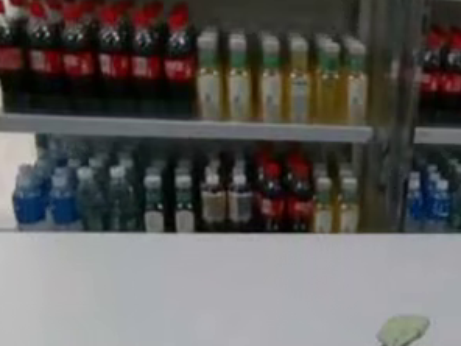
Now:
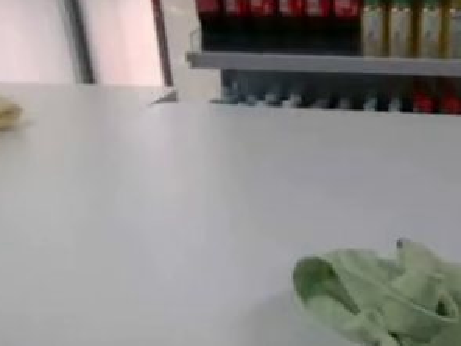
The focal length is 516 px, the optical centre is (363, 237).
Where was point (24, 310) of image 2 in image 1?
out of view
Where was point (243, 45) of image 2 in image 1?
[57, 107]
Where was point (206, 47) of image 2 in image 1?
[9, 108]
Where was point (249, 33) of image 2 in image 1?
[64, 94]
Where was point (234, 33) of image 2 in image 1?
[44, 93]
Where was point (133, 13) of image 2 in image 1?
out of view
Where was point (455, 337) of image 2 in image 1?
out of view
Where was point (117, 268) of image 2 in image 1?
out of view
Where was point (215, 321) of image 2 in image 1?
out of view
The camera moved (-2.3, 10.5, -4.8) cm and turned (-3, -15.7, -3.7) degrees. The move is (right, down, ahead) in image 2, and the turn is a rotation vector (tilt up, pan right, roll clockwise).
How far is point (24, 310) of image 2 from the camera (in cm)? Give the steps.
Match in image 1: out of view, so can't triangulate
Estimated depth: about 25.9 cm
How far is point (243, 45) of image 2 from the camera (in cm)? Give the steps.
Match in image 1: (57, 107)
Lens distortion: small
Corrected for the turn = (57, 107) rotated by (3, 15.7, 3.7) degrees = (231, 80)
Shift in y = 80 - 45 = 35 px
Pixels from centre = 80 - 237 = -157 px
Depth = (focal length * move down - pixels from centre * move ahead) / shift = (516 * 10.5 - (-157) * (-4.8)) / 35 = (5418 - 753.6) / 35 = 4664.4 / 35 = 133.3 cm
